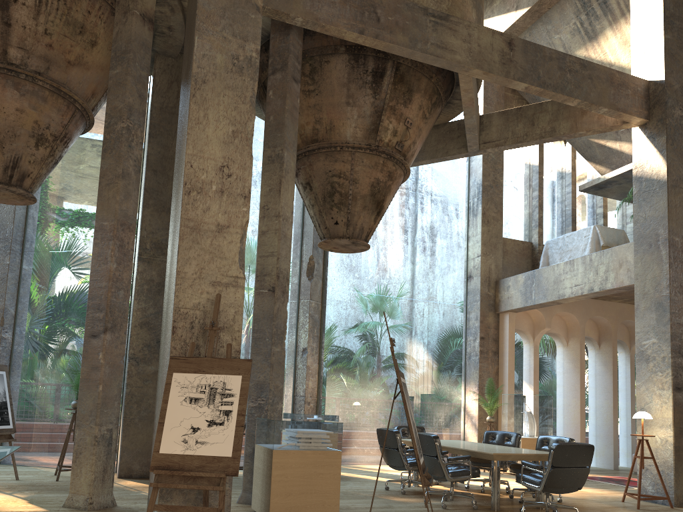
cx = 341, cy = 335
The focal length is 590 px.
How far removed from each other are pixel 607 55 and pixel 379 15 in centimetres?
651

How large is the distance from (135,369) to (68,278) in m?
48.6

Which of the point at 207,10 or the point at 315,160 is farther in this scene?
the point at 315,160

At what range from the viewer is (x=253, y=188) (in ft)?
154

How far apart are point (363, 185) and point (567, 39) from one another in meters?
6.66

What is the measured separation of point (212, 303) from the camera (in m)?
5.31

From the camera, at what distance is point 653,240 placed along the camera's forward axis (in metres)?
8.70

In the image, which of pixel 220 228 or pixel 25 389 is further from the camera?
pixel 25 389

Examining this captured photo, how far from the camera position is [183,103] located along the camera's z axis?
6035mm

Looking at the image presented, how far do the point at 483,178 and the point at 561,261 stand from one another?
8.56 feet

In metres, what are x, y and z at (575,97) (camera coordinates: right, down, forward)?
(3.36, -3.41, 8.40)

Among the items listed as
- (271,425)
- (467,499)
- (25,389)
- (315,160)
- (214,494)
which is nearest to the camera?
(214,494)

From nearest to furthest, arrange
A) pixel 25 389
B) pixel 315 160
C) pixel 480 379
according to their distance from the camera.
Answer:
1. pixel 315 160
2. pixel 480 379
3. pixel 25 389

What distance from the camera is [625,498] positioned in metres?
8.69

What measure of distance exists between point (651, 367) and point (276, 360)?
18.1 ft

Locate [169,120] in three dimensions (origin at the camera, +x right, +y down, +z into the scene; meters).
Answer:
(-2.59, -3.24, 8.85)

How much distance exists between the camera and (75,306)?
36.9 meters

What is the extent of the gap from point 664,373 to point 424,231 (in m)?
49.1

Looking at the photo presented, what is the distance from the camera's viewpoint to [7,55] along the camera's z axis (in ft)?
22.1

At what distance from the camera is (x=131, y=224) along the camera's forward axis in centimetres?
663

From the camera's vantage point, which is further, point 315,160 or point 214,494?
point 315,160

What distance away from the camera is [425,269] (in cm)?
5489

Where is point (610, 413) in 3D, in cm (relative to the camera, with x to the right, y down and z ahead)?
(616, 180, 1342)
